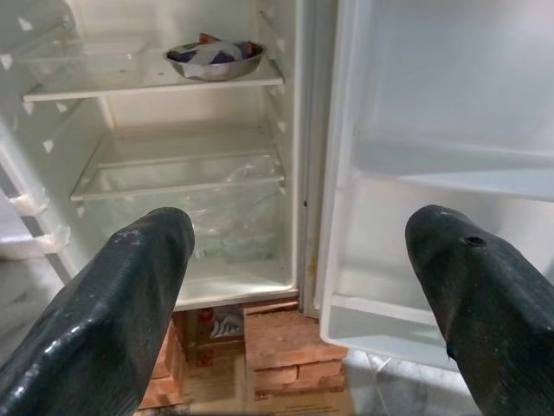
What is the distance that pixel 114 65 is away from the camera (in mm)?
514

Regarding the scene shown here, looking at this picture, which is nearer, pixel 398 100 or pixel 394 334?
pixel 398 100

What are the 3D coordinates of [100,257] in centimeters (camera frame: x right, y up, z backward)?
(-3.5, -0.9, -6.8)

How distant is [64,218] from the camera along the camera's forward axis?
0.575m

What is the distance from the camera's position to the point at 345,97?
0.366 meters

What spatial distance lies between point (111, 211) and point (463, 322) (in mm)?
672

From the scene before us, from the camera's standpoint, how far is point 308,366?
73.9cm

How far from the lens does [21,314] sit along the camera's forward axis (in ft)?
3.256

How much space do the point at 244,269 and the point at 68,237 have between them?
34.4 centimetres

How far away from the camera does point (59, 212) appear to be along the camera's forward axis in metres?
0.560

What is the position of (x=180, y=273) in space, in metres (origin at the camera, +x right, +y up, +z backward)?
(-0.026, -0.017, -0.092)

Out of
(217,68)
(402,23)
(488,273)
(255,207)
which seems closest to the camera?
(488,273)

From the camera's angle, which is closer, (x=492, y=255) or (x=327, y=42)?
(x=492, y=255)

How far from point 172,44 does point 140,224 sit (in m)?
0.746

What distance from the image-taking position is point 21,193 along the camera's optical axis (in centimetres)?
48.8

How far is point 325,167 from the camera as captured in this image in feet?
1.596

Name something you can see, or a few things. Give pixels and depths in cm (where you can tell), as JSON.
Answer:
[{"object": "clear crisper drawer", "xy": [186, 195]}, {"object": "metal bowl", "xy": [214, 58], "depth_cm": 51.1}]

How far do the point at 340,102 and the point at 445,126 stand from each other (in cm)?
13.2
